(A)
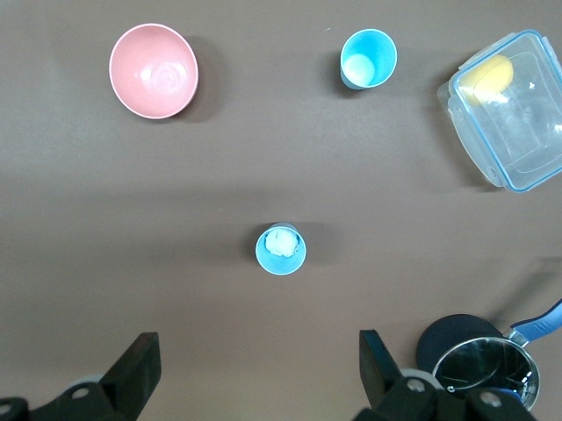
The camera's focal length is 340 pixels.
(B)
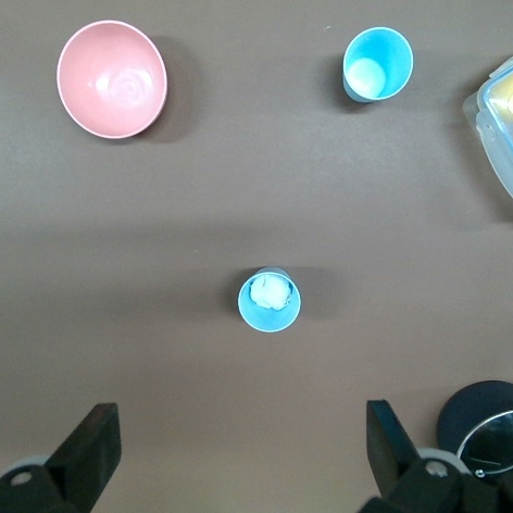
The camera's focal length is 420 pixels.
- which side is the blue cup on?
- Right.
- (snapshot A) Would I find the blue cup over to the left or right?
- Right.
